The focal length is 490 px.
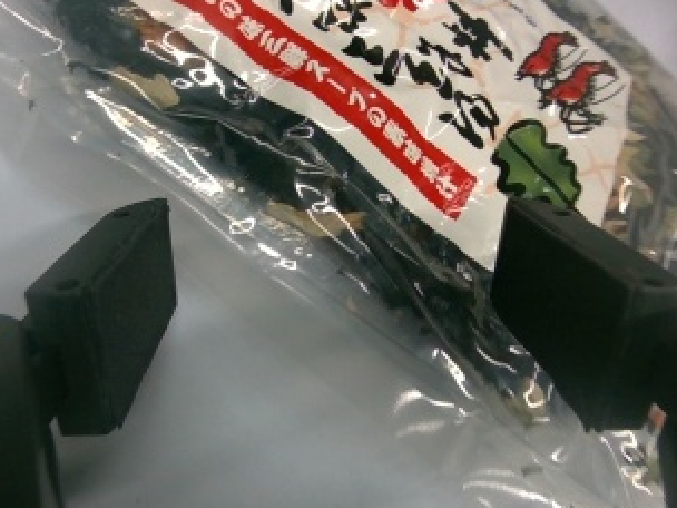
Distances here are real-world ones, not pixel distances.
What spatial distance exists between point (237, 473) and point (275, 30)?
0.310 feet

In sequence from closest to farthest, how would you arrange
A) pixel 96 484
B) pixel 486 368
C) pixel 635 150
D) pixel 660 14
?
1. pixel 96 484
2. pixel 486 368
3. pixel 635 150
4. pixel 660 14

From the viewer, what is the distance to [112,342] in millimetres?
70

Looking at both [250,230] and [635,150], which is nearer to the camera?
[250,230]

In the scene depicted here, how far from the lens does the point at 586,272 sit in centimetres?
7.9

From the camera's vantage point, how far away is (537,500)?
0.125m

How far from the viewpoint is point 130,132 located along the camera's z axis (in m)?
0.092

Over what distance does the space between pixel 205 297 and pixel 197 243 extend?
1.2 cm

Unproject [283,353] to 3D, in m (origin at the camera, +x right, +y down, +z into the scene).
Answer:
(-0.012, 0.022, 0.108)

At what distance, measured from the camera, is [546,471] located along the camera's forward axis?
0.114 m

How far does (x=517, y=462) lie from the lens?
114 mm

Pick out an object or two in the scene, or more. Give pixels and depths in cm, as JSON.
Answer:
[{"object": "bag", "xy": [368, 134], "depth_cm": 10.7}]

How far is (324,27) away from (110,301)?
8.0 cm

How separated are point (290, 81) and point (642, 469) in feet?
0.389

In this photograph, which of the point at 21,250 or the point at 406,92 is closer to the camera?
the point at 21,250

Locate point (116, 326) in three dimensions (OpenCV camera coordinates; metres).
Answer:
(-0.034, 0.011, 0.071)

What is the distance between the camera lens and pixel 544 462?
0.372ft

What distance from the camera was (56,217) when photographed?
0.313 ft
